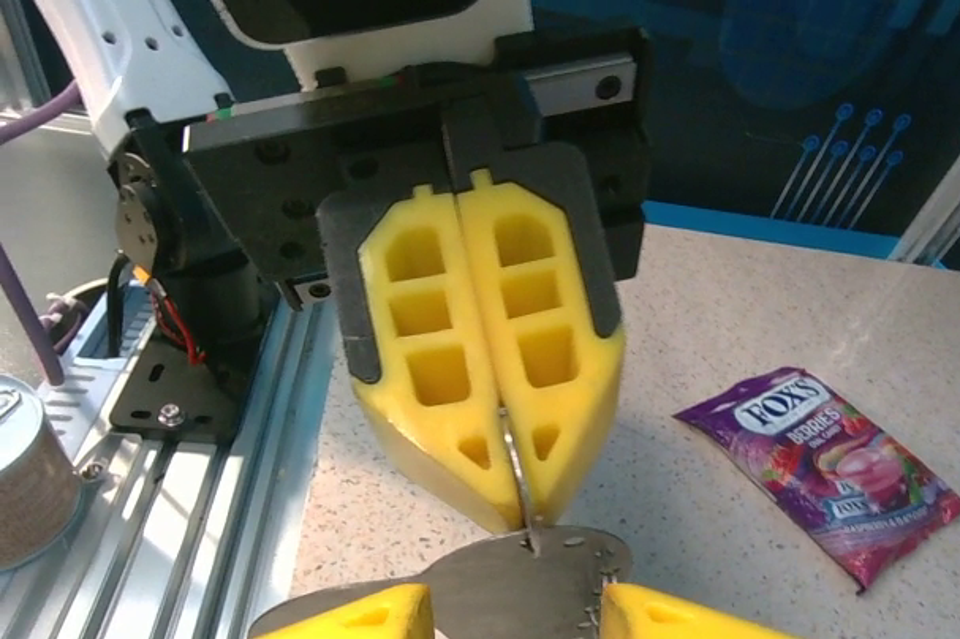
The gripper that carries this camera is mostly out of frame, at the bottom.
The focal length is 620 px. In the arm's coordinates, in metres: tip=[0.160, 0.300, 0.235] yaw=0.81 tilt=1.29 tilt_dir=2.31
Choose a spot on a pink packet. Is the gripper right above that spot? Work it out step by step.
Pink packet: at (865, 499)
Spot straight below the gripper: below the picture
Error right in the picture: about 0.274 m
Error up in the picture: about 0.196 m
Picture right, in the arm's axes = (cos(yaw), sin(yaw)) = (cos(0.81), sin(0.81)) = (0.689, 0.724)
Picture up, in the arm's axes = (-sin(yaw), cos(yaw)) = (-0.724, 0.689)
Move = error right * picture right + error up * picture up = 0.274 * (0.689, 0.724) + 0.196 * (-0.724, 0.689) = (0.047, 0.333) m
Target = tip + move = (0.160, 0.300) + (0.047, 0.333) = (0.207, 0.633) m
Distance to move = sqrt(0.047^2 + 0.333^2) = 0.336 m
Lined up (within 0.02 m)? 0.336 >= 0.02, so no
